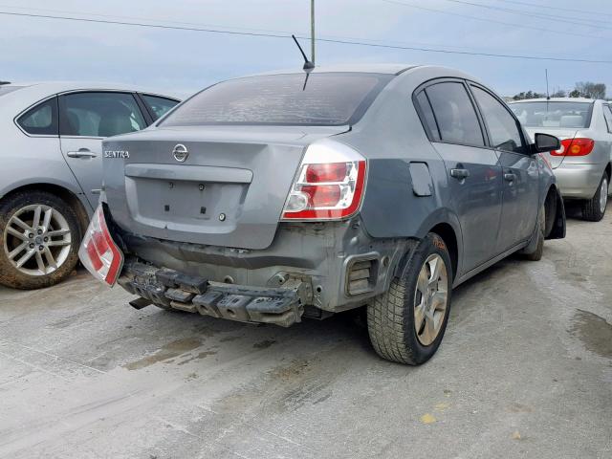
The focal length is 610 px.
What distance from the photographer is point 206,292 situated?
3.05 meters

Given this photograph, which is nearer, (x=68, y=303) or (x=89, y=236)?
(x=89, y=236)

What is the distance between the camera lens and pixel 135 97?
227 inches

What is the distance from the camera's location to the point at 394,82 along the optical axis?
3453mm

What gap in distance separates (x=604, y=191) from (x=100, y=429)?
7.51 meters

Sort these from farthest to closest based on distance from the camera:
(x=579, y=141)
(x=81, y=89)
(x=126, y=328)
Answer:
1. (x=579, y=141)
2. (x=81, y=89)
3. (x=126, y=328)

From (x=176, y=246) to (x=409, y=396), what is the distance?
4.65 feet

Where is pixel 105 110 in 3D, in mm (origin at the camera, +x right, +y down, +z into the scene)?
(-1819, -1081, 5500)

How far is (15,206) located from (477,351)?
11.7 feet

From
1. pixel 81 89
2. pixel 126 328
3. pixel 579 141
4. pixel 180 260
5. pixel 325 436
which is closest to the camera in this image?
pixel 325 436

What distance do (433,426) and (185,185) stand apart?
1.67m

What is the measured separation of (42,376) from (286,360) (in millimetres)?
1348

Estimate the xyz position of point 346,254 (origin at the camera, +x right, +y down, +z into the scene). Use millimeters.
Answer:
(186, 116, 2777)

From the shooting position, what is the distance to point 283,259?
285 centimetres

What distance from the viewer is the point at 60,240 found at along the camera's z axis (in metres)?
5.04

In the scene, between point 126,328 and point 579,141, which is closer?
point 126,328

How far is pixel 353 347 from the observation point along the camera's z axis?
12.1ft

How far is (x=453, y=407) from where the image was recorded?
294 centimetres

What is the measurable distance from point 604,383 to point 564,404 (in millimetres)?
381

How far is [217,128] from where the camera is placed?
10.7 ft

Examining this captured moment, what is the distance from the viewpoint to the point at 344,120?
3.11 metres

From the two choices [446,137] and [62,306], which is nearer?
[446,137]

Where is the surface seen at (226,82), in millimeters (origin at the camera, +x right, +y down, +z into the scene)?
(-548, -1007, 4156)
